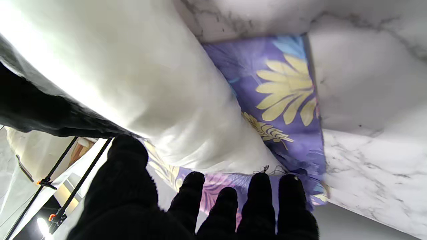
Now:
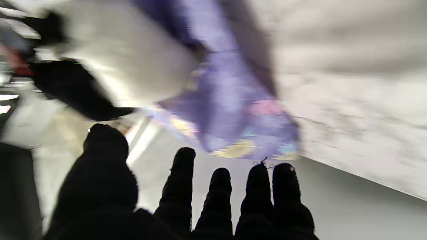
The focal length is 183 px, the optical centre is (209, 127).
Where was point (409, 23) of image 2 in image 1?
[404, 84]
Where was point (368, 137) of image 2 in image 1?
[341, 174]
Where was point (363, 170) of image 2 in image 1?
[333, 198]
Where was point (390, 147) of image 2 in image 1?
[362, 185]
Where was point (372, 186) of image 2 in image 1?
[340, 210]
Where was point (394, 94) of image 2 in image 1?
[374, 144]
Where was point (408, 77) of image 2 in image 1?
[392, 133]
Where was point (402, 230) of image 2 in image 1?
out of view
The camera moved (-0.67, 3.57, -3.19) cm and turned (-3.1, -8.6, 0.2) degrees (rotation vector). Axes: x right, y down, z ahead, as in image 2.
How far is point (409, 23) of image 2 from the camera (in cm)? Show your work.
In image 1: (404, 84)
Lens distortion: too large to triangulate
Depth by eye ≈ 10.7 cm
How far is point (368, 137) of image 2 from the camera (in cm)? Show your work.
In image 1: (341, 174)
Lens distortion: small
With the camera's turn undone = (341, 174) rotated by (3.1, 8.6, -0.2) degrees = (386, 169)
Parallax in y = 169 − 137 = 32 px
Pixels from centre = 169 − 127 = 42 px
Depth = (focal length × move down − pixels from centre × move ahead) ÷ parallax = (183 × 3.57 − 42 × (-3.19)) ÷ 32 = (653.31 − (-133.98)) ÷ 32 = 787.29 ÷ 32 = 24.6 cm
